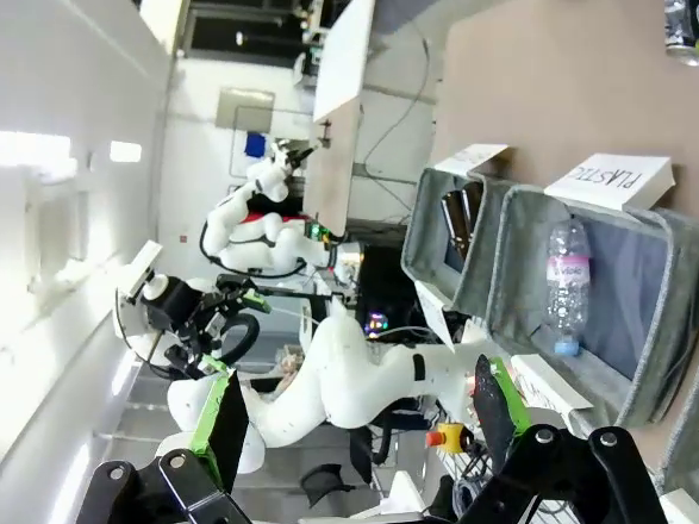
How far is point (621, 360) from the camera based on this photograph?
427 millimetres

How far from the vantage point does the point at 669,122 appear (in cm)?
37.4

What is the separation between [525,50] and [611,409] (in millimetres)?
576

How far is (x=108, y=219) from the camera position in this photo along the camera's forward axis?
3757mm

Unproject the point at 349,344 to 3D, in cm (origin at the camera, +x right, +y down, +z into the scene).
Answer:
(0.0, 15.7, 81.4)

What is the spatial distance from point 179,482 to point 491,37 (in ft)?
2.882

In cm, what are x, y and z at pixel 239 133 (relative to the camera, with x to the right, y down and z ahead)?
(-156.5, -184.3, 590.6)

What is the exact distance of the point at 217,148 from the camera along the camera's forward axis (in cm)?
586.9

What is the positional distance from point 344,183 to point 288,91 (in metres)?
4.688

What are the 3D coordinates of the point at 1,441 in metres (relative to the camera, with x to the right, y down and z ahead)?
(-1.969, 0.998, 1.720)

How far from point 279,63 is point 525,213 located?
6140 mm

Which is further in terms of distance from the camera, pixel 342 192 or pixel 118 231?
pixel 118 231

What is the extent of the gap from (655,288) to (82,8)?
3663 millimetres

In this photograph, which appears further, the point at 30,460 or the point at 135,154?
the point at 135,154

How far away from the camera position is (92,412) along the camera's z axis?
3328 millimetres

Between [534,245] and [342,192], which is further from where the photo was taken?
[342,192]

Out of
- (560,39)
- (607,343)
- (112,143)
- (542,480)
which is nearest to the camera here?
(542,480)

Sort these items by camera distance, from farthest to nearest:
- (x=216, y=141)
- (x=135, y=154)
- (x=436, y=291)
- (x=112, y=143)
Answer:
(x=216, y=141), (x=135, y=154), (x=112, y=143), (x=436, y=291)

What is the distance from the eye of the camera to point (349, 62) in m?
1.999

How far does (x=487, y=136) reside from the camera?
75.9 cm

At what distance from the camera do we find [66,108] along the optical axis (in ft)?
8.395

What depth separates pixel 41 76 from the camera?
82.19 inches

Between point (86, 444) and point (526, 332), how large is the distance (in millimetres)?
3892
